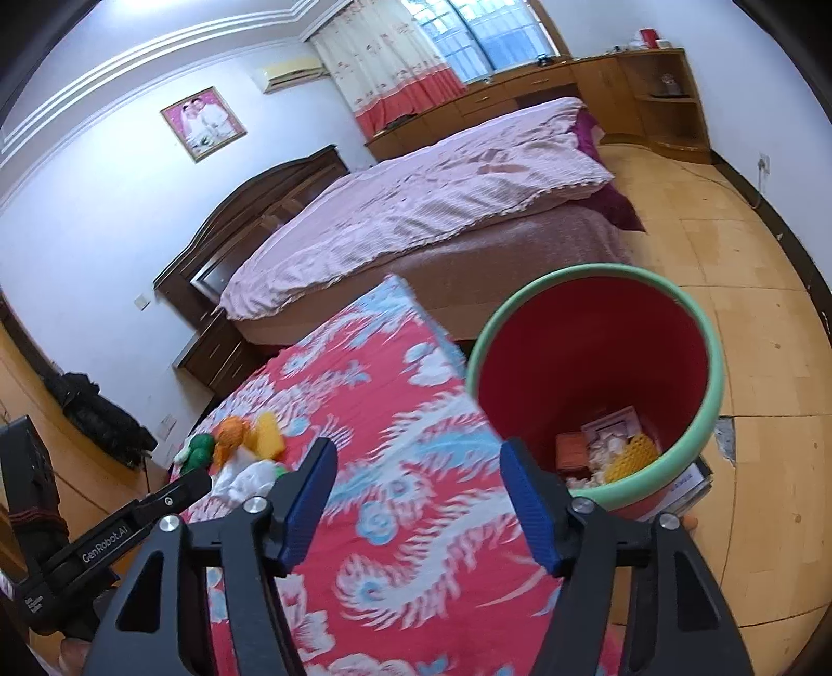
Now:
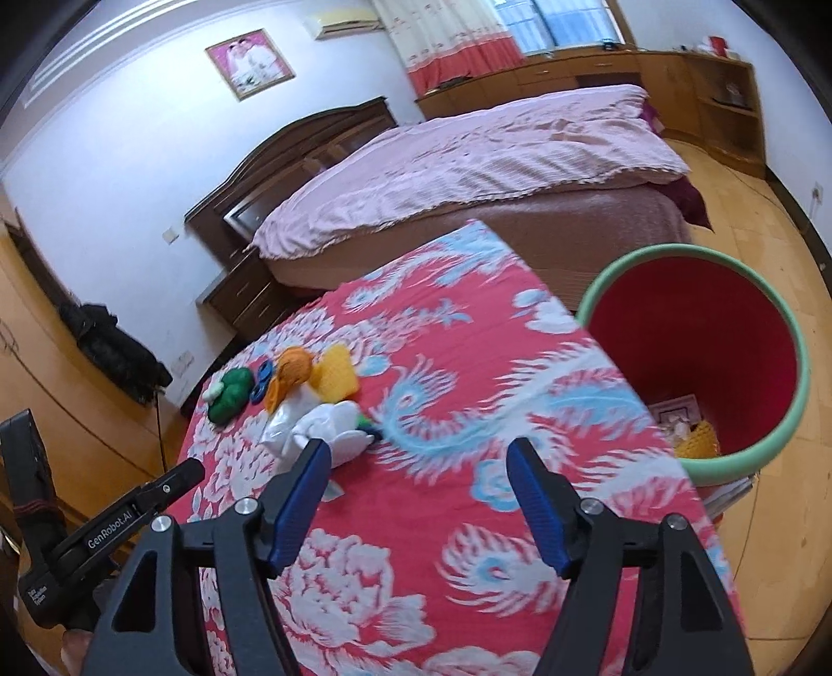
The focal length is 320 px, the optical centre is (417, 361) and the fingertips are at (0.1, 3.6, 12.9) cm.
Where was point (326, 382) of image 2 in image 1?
[260, 444]
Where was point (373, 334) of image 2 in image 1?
[299, 397]
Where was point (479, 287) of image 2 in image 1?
[380, 347]
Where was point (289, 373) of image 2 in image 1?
[224, 440]
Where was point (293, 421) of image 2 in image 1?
[233, 478]
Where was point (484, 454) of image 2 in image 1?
[366, 497]
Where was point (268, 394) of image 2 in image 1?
[216, 456]
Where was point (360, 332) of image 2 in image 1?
[291, 396]
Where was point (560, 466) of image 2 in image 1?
[421, 506]
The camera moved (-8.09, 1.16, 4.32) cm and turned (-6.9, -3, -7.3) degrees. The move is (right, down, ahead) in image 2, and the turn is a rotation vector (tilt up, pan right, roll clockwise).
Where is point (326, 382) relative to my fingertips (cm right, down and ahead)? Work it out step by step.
In image 1: (260, 444)
Lens distortion: too large to triangulate
Estimated depth ~ 29.8 cm
Right of the camera ~ -8.7 cm
Down from the camera ~ 2.0 cm
From the fingertips = (right, down, depth) - fingertips = (-8.7, 2.0, 29.8) - (0.1, 3.6, 12.9) = (-8.8, -1.6, 16.9) cm
If I closed now, would that point be between the fingertips? no
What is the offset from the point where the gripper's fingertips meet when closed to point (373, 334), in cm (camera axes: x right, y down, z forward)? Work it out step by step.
In image 1: (299, 397)
Lens distortion: too large to triangulate
Estimated depth ~ 34.7 cm
Right of the camera = (x - centre x) * depth / focal length = (373 - 417) * 34.7 / 320 = -4.8 cm
Down from the camera = (y - centre y) * depth / focal length = (334 - 361) * 34.7 / 320 = -2.9 cm
From the fingertips = (right, down, depth) - fingertips = (-4.8, -2.9, 34.7) - (0.1, 3.6, 12.9) = (-4.9, -6.5, 21.8) cm
If I closed now, would that point be between the fingertips? no
